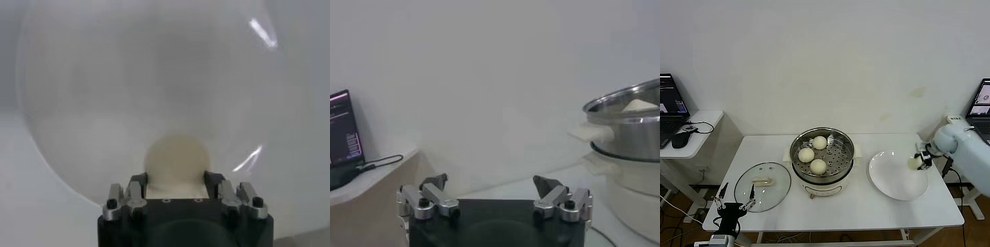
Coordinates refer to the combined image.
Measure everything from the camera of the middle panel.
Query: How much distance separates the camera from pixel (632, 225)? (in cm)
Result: Looks like 38.4 cm.
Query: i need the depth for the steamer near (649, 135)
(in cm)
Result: Depth: 30.8 cm.
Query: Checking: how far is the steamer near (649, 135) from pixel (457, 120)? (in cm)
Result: The distance is about 52.9 cm.
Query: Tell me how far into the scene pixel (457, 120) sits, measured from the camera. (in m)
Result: I'd estimate 0.721 m.
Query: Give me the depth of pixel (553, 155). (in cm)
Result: 72.3 cm, roughly.
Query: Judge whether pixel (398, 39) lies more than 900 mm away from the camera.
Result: no
